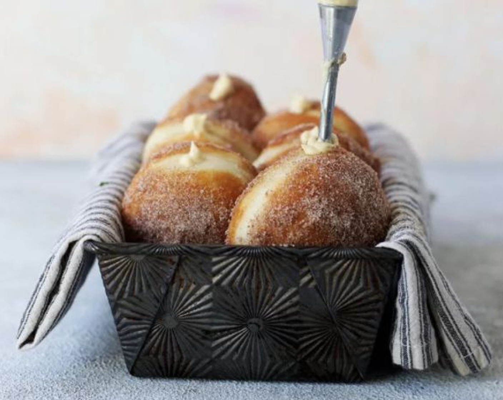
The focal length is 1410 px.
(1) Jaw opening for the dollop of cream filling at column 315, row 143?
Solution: about 0.016 m
